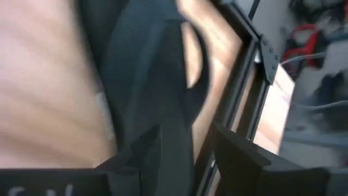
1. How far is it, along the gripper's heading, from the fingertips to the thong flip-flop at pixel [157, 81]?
105 mm ahead.
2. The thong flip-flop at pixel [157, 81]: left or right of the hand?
Left, that's it.
